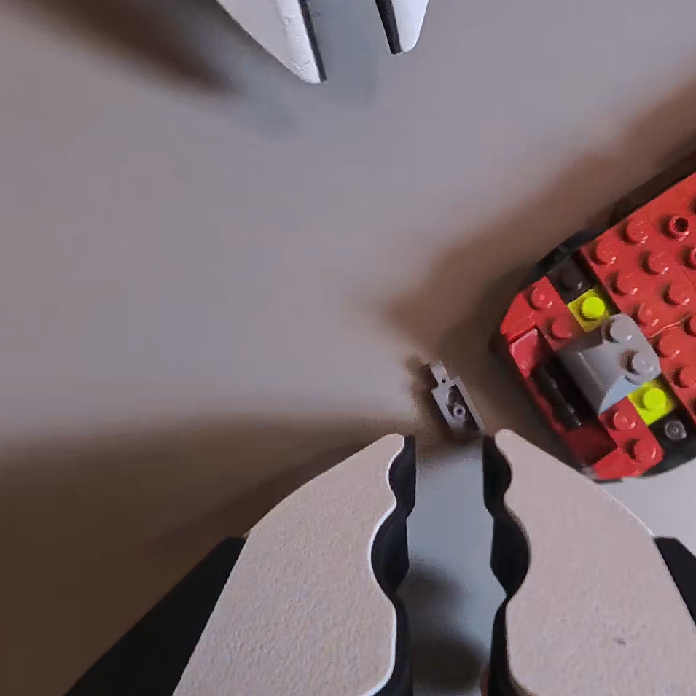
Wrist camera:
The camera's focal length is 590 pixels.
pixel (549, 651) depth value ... 7 centimetres
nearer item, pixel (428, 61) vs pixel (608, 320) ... Pixel (608, 320)
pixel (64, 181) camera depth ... 19 centimetres
